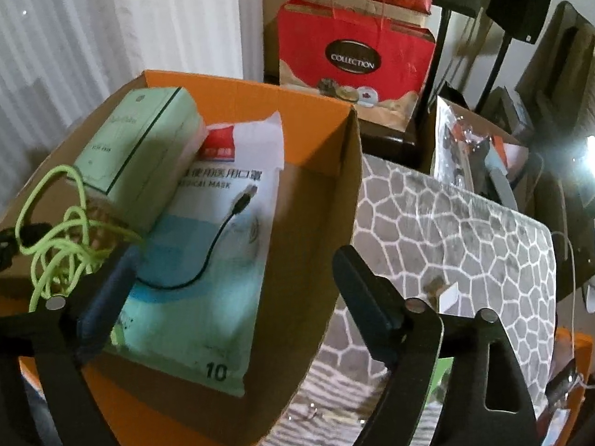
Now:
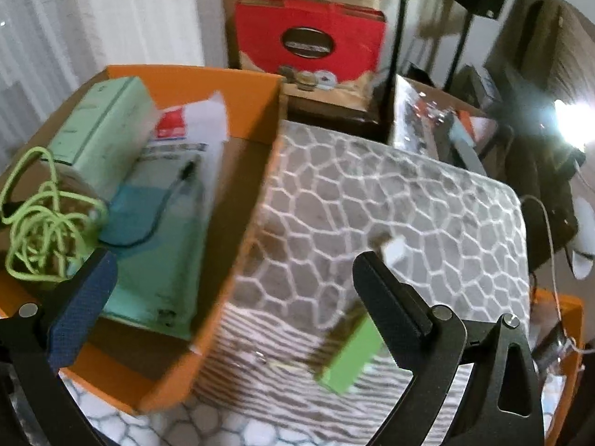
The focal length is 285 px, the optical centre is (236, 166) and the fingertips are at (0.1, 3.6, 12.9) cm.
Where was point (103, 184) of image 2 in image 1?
[141, 213]
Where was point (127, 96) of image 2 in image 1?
[172, 111]
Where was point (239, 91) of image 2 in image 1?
[301, 114]
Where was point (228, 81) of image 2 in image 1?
[289, 102]
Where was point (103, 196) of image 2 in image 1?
[140, 227]
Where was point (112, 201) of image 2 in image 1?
[151, 233]
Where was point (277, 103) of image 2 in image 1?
[347, 133]
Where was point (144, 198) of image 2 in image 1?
[189, 232]
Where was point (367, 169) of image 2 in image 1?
[424, 207]
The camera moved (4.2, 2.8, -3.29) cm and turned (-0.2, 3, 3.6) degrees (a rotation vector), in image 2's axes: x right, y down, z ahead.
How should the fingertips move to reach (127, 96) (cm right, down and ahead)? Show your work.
Same point in image 1: (172, 111)
Lens distortion: too large to triangulate
Depth by eye ≈ 27.9 cm
Right of the camera ≈ -11.5 cm
Down from the camera ≈ -7.4 cm
From the fingertips = (right, down, depth) - fingertips = (-11.5, -7.4, 27.9) - (0.1, 3.6, 12.9) = (-11.6, -11.0, 15.0) cm
Between the fingers? no
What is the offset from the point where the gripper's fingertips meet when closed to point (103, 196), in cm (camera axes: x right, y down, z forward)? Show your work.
Same point in image 1: (140, 227)
Lens distortion: small
Corrected for the turn = (140, 227) rotated by (0.2, -3, -3.6) degrees = (127, 234)
Parallax in y = 234 - 196 = 38 px
Pixels from centre = 234 - 166 = 68 px
Depth = (focal length × move down - pixels from centre × move ahead) / parallax = (285 × 2.8 - 68 × (-3.29)) / 38 = (798 - (-223.72)) / 38 = 1021.72 / 38 = 26.9 cm
Right of the camera ≈ -13.7 cm
Down from the camera ≈ 3.1 cm
From the fingertips = (right, down, depth) - fingertips = (-13.7, 3.1, 26.9) - (0.1, 3.6, 12.9) = (-13.8, -0.5, 14.0) cm
Between the fingers? no
